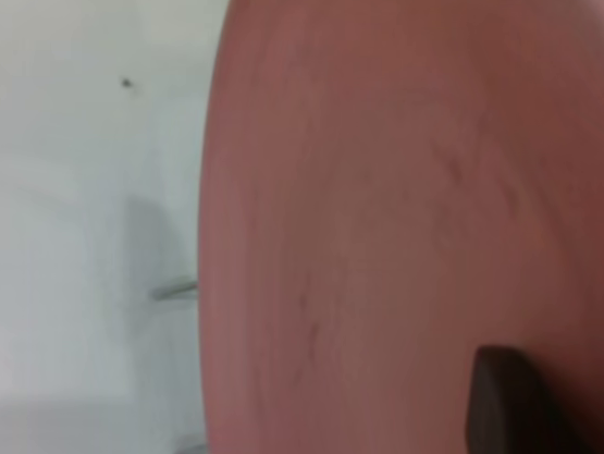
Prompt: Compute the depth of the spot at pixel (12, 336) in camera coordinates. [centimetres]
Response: The camera is 31.7 centimetres from the spot at pixel (12, 336).

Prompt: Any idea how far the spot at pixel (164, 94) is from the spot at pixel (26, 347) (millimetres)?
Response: Around 157 millimetres.

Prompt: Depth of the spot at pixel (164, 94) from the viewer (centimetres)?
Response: 37.7 centimetres.

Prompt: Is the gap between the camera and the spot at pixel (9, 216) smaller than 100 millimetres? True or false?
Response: False

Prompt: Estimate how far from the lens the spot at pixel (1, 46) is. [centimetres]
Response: The spot at pixel (1, 46) sits about 34.5 centimetres away.

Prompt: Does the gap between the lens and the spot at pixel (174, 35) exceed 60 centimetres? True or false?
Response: False

